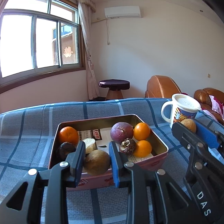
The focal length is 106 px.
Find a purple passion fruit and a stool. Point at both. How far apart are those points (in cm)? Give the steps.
Purple passion fruit: pixel (121, 132), depth ≈ 20.8 cm
Stool: pixel (114, 86), depth ≈ 180.7 cm
Offset across the image ≈ 65.7 cm
Depth offset = 180.7 - 20.8 = 159.9 cm
Distance = √(offset across the image² + depth offset²) = √(65.7² + 159.9²) = 172.9 cm
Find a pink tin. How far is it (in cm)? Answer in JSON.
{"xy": [160, 144], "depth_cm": 16.7}
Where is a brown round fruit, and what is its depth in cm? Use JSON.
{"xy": [97, 163], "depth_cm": 9.3}
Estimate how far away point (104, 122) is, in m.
0.268
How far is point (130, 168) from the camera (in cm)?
7.3
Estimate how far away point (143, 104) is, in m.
0.312
